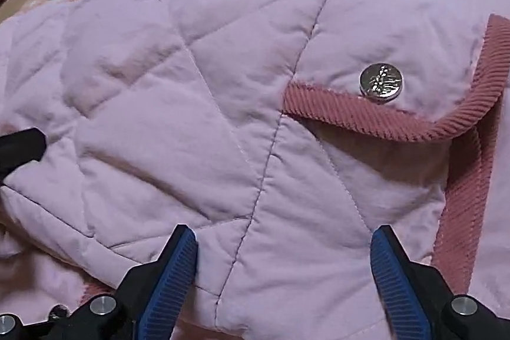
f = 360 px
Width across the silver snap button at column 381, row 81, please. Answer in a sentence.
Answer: To fit around the silver snap button at column 381, row 81, the fingers should spread 0.6 inches.
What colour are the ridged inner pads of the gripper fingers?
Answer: The ridged pads are blue.
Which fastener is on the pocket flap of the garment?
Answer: A round metal snap button
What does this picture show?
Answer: It shows a close-up of a pale pink-lilac quilted garment with a darker pink ribbed trim, with black and blue gripper fingers in front of it.
